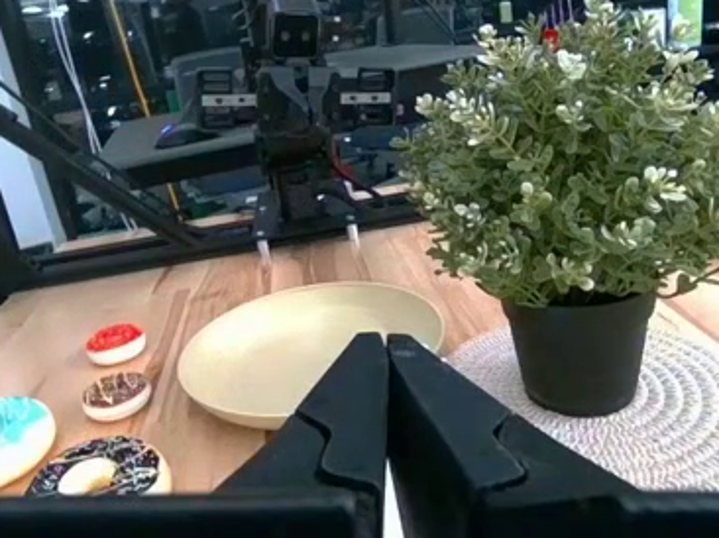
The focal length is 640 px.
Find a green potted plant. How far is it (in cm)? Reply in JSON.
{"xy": [596, 195], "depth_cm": 29.4}
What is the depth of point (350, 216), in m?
0.782
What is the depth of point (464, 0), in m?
3.890
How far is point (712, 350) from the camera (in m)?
0.416
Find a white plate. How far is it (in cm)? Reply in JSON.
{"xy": [260, 354], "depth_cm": 50.7}
